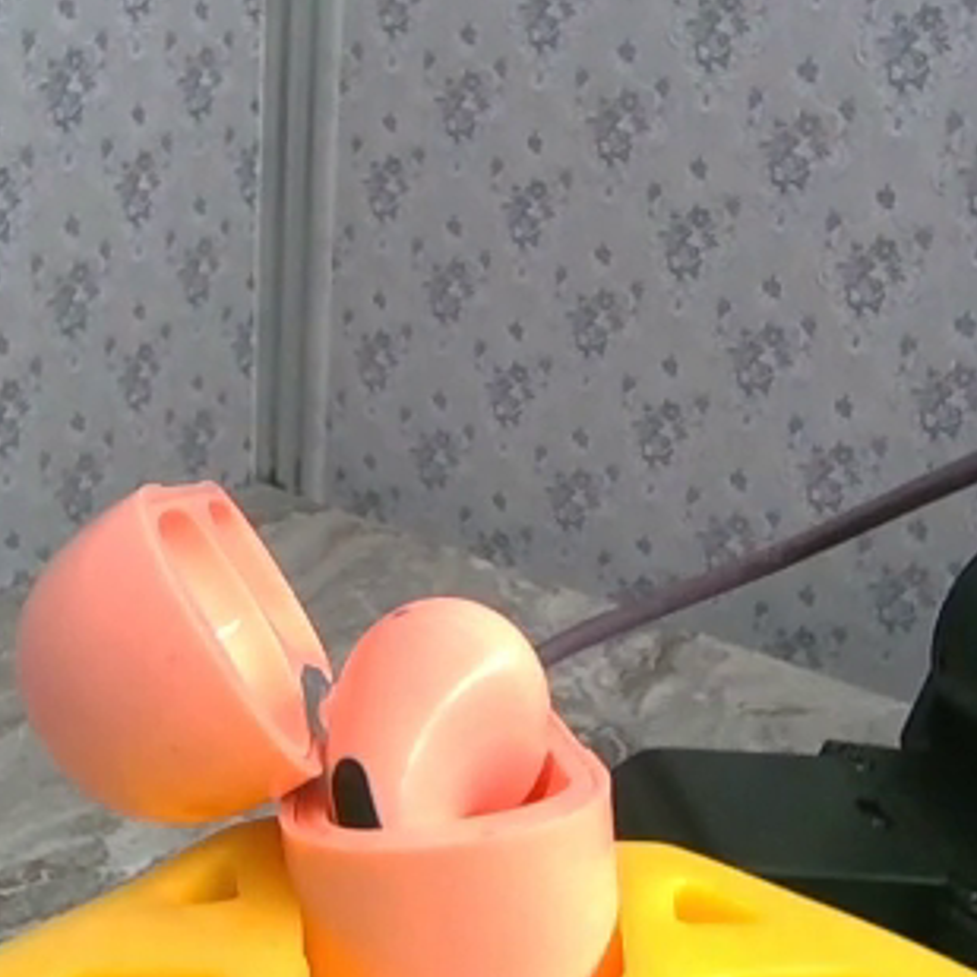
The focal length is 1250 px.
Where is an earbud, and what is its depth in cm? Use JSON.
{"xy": [437, 709], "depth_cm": 7.9}
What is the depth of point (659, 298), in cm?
81.2
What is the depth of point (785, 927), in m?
0.07
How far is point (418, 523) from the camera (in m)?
0.97
